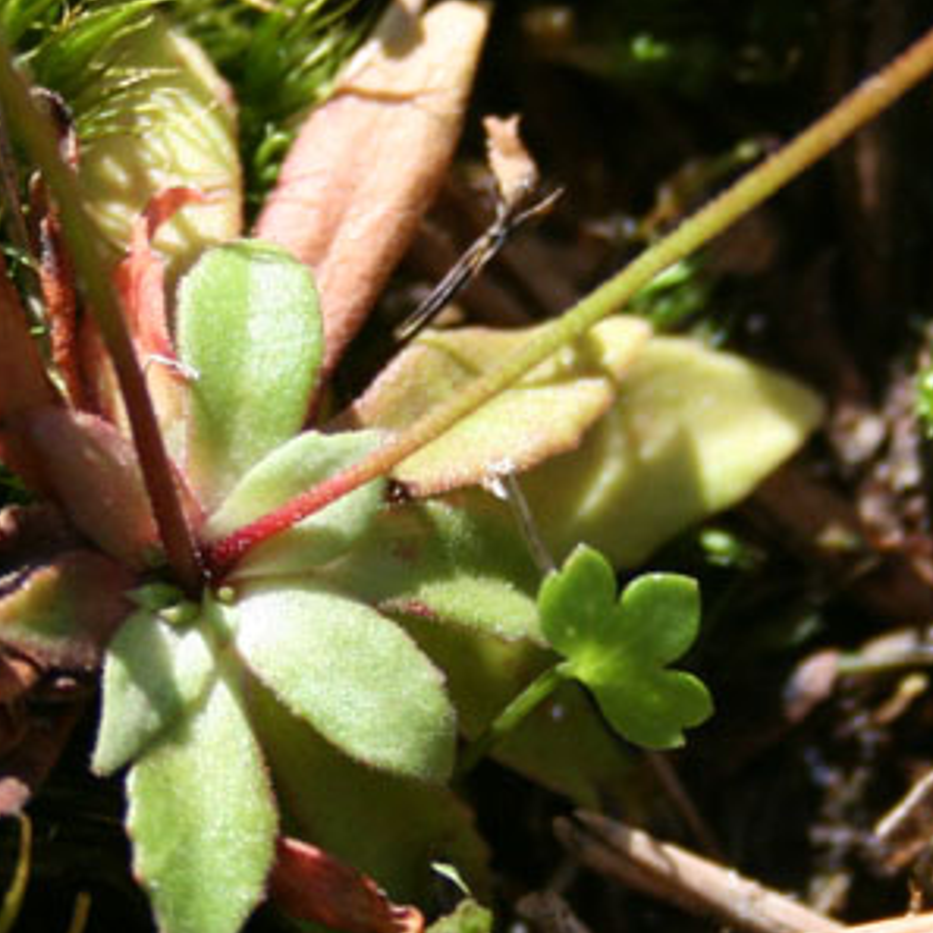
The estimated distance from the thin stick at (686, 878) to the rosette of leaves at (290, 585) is 1.8cm.
